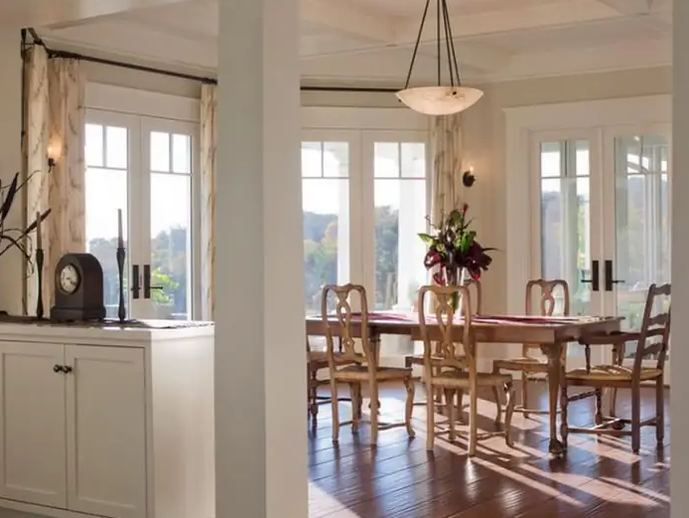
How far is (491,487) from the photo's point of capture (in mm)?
5671

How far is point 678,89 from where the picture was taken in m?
3.27

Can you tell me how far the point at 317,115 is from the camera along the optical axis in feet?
32.7

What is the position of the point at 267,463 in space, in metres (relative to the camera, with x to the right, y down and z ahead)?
(-0.29, 0.78, 4.27)

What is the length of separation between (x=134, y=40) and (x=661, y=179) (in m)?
4.48

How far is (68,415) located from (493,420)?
3689 millimetres

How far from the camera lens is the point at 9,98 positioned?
5.86m

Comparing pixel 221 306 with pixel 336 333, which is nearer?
pixel 221 306

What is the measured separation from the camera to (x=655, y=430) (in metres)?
7.12

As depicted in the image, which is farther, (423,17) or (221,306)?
(423,17)

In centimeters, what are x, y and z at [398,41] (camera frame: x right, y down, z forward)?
(44, -176, 896)

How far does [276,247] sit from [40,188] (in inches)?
143

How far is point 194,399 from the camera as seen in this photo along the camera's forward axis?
15.6 ft

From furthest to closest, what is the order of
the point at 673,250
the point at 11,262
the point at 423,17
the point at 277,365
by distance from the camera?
1. the point at 423,17
2. the point at 11,262
3. the point at 277,365
4. the point at 673,250

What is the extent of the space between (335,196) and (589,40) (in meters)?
2.61

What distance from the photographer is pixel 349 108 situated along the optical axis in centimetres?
998

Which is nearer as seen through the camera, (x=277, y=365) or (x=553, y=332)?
(x=277, y=365)

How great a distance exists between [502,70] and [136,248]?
3653 mm

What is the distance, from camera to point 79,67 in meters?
7.87

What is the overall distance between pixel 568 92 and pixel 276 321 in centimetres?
601

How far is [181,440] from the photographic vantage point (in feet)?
15.3

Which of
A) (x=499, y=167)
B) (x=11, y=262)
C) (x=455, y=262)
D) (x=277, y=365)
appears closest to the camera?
(x=277, y=365)

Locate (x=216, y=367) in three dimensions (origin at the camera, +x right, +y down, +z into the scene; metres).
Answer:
(-0.50, 0.43, 4.43)
